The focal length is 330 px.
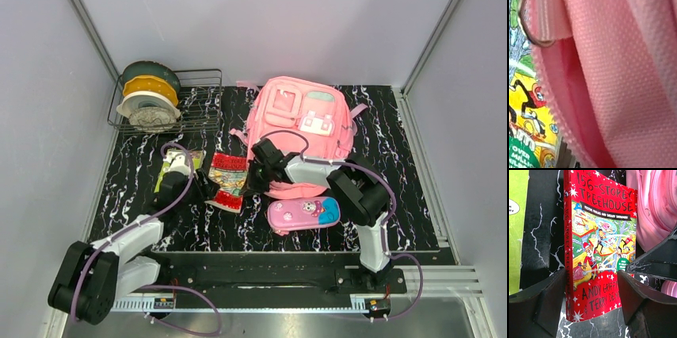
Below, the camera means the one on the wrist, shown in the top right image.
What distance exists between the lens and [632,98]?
85mm

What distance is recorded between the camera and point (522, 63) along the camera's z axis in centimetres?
11.4

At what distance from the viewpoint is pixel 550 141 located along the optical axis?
120 mm

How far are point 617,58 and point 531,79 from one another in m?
0.042

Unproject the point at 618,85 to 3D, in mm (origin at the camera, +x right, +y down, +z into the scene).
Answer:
(6, 0, 86)

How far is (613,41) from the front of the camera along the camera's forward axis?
3.23 inches

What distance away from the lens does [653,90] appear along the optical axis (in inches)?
3.23

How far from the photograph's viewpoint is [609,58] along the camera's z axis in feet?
0.276

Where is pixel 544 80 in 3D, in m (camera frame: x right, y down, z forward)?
(-0.014, -0.001, 0.094)

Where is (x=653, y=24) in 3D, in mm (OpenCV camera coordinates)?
(13, -13, 76)

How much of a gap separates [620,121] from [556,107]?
0.061ft

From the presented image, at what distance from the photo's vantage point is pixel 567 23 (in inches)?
3.53

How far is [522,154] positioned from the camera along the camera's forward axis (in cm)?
12.8

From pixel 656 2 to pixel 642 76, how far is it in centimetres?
1.7

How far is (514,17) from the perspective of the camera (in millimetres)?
108
